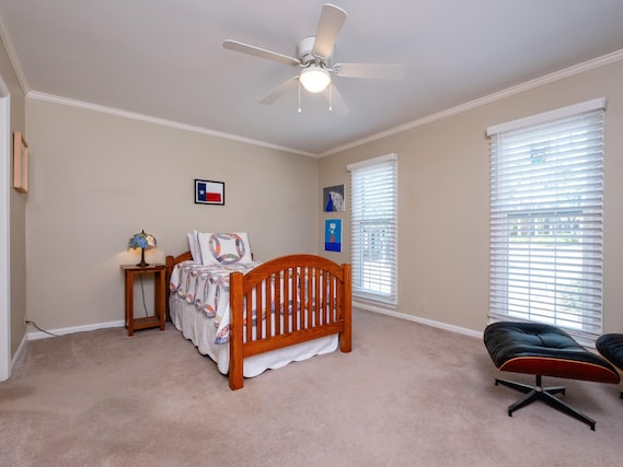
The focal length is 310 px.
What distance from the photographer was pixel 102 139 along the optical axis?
3392 millimetres

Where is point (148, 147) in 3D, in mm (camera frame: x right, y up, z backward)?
(-1891, 1007, -3652)

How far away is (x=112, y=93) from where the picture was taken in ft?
9.95

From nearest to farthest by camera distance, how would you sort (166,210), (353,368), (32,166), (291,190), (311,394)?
(311,394) → (353,368) → (32,166) → (166,210) → (291,190)

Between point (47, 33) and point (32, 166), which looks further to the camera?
point (32, 166)

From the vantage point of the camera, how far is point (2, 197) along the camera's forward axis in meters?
2.18

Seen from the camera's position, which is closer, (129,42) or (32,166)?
(129,42)

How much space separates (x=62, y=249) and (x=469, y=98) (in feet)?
14.3

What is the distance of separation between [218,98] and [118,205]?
163 cm

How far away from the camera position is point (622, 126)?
2.19 m

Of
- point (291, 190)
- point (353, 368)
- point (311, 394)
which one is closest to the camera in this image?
point (311, 394)

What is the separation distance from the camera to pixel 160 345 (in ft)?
9.54

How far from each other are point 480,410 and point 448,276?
1.70m

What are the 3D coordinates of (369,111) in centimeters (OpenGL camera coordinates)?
(64, 134, -332)

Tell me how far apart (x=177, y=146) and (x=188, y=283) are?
5.83 feet

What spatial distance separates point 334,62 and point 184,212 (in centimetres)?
254

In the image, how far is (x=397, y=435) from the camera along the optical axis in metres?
1.56

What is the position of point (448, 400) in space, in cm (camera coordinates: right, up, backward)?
(86, -104, -188)

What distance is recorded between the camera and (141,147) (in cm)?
361

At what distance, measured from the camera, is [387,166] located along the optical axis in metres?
3.96

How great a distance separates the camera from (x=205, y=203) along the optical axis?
4.04 meters

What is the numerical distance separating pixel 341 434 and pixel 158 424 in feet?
3.22

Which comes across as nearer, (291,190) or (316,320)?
(316,320)
